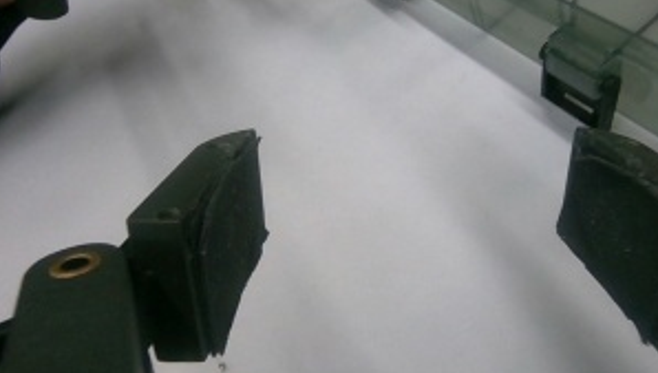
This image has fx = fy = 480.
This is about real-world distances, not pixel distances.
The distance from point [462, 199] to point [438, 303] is 3.7 cm.
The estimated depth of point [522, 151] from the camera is 16.2 cm.
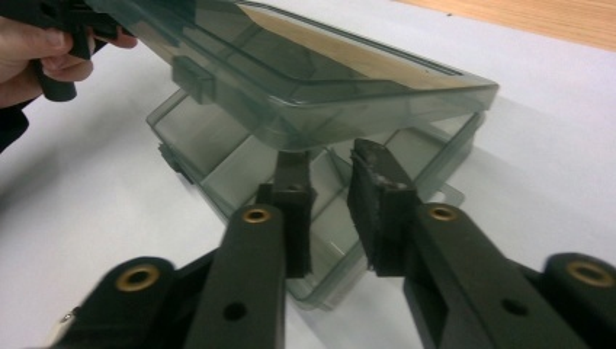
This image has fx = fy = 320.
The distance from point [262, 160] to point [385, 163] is 13.2 cm.
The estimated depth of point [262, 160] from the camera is 21.3 cm.
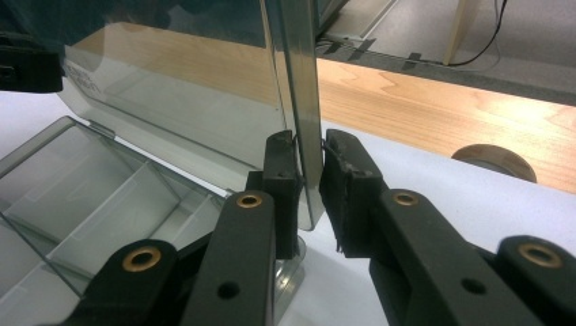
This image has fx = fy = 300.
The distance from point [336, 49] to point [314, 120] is 159.9 cm.
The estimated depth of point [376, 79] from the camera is 27.2 cm.
